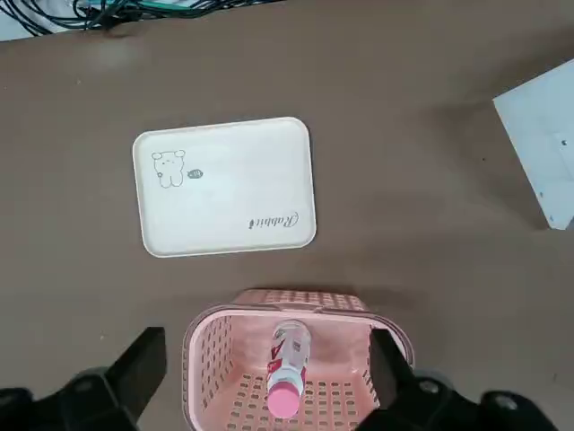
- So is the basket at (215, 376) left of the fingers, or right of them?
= left
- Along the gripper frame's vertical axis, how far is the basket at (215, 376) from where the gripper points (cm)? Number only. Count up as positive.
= -24.1
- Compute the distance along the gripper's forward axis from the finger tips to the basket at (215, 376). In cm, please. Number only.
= 35.6
